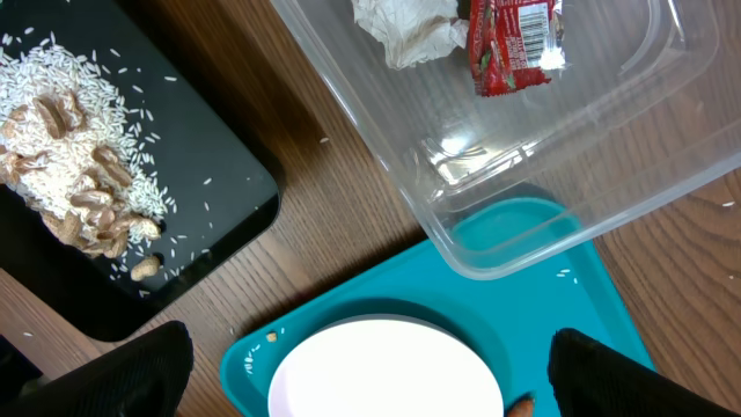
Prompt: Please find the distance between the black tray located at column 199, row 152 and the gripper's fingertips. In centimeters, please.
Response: 20.9

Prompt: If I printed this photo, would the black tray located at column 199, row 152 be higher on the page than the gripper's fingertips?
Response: yes

